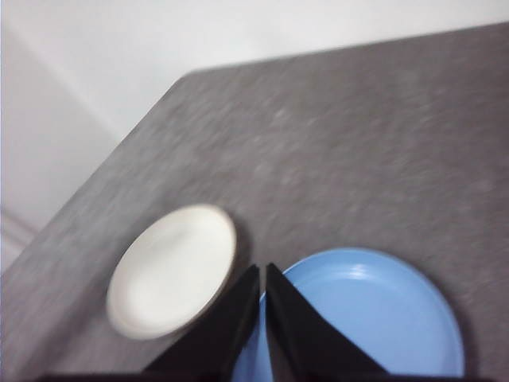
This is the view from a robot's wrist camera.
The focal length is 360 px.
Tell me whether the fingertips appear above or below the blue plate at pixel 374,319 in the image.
above
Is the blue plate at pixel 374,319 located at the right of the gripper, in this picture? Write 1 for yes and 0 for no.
1
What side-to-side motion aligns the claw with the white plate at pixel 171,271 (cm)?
12.8 left
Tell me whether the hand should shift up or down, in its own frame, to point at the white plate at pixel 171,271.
down
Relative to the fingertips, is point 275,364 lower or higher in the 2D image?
lower
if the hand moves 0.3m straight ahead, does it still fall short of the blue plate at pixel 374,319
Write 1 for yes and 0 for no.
0
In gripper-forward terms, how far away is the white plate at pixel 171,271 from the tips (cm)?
33.2
